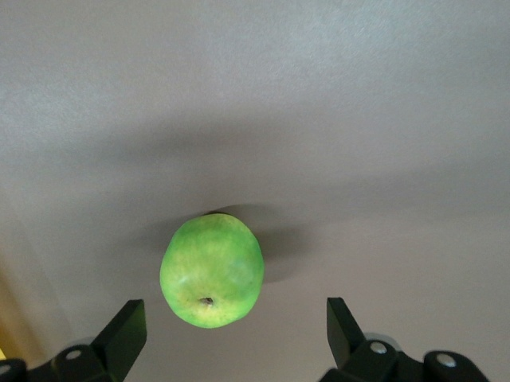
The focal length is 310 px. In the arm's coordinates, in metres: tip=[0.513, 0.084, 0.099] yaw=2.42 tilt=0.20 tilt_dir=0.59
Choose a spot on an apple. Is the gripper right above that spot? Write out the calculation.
Apple: pixel (211, 271)
Where the gripper would land: (244, 255)
Error right in the picture ≈ -0.020 m
Error up in the picture ≈ -0.004 m
Picture right, in the arm's axes = (cos(yaw), sin(yaw)) = (cos(2.42), sin(2.42)) = (-0.751, 0.661)
Picture up, in the arm's axes = (-sin(yaw), cos(yaw)) = (-0.661, -0.751)
Move = error right × picture right + error up × picture up = -0.020 × (-0.751, 0.661) + (-0.004) × (-0.661, -0.751) = (0.018, -0.010) m
Goal = tip + move = (0.513, 0.084) + (0.018, -0.010) = (0.531, 0.074) m
Distance to move = √(0.018² + (-0.010)²) = 0.021 m
Lined up (within 0.02 m)? 0.021 ≥ 0.02, so no
